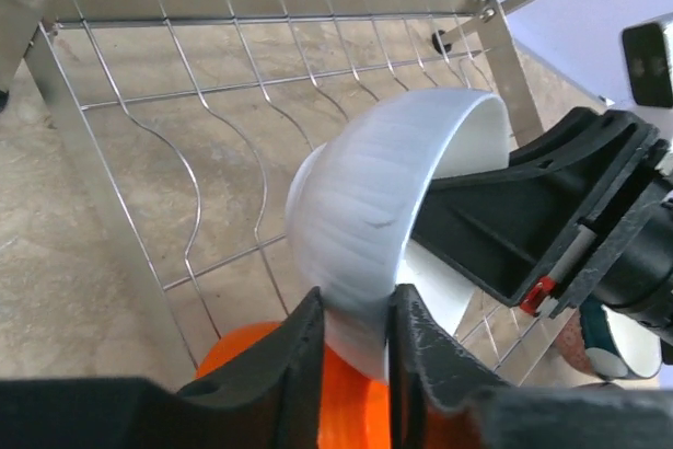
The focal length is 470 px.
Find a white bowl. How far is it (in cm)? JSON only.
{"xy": [430, 134], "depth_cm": 13.9}
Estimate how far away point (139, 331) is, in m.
0.234
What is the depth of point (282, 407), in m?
0.075
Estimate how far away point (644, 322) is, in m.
0.236
